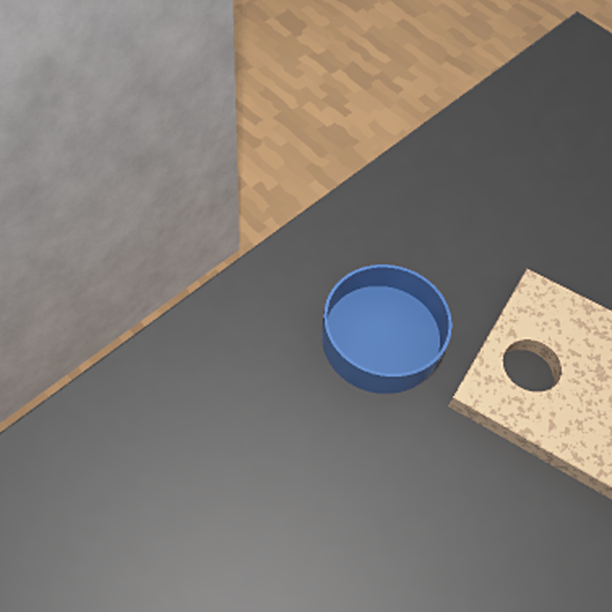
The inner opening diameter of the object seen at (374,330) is 5 cm.
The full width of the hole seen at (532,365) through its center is 3 cm.
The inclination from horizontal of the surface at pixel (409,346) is 0 deg.
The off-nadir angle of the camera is 29 deg.
